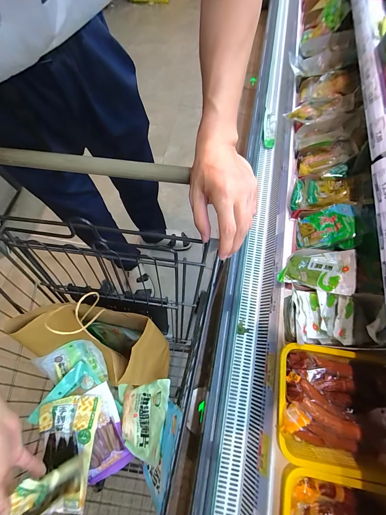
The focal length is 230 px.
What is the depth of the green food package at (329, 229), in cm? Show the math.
Edges: (296, 228), (356, 228)
Physical span ≈ 19.4 cm
Span in pixels = 356 - 296 = 60 px
Distance from the camera = focal length · physical span / span in pixels = 230 · 19.4 / 60 = 74.4 cm
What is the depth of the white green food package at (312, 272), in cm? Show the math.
Edges: (278, 275), (356, 276)
Physical span ≈ 23.4 cm
Span in pixels = √((356 - 278)² + (276 - 275)²) = 78 px
Distance from the camera = focal length · physical span / span in pixels = 230 · 23.4 / 78 = 69.0 cm
